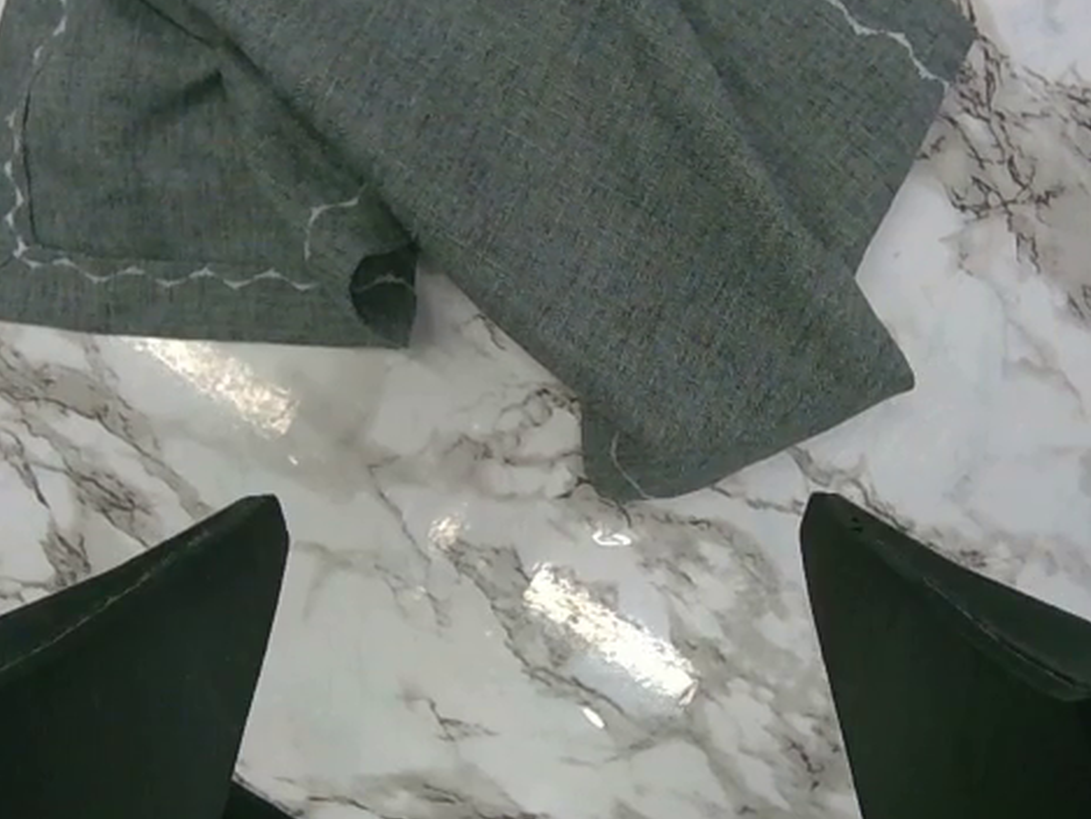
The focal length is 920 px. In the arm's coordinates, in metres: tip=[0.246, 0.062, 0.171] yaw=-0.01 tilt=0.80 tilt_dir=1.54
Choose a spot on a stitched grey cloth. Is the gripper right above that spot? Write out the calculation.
Stitched grey cloth: at (573, 66)
Where the gripper would land: (547, 419)
Offset right in the picture ≈ 0.008 m
Offset up in the picture ≈ 0.102 m
Picture right, in the arm's axes = (cos(yaw), sin(yaw)) = (cos(-0.01), sin(-0.01)) = (1.000, -0.010)
Picture up, in the arm's axes = (-sin(yaw), cos(yaw)) = (0.010, 1.000)
Move = offset right · picture right + offset up · picture up = 0.008 · (1.000, -0.010) + 0.102 · (0.010, 1.000) = (0.009, 0.102) m
Goal = tip + move = (0.246, 0.062) + (0.009, 0.102) = (0.255, 0.164) m
Length of the move = √(0.009² + 0.102²) = 0.102 m
Lined up (within 0.02 m)? 0.102 ≥ 0.02, so no
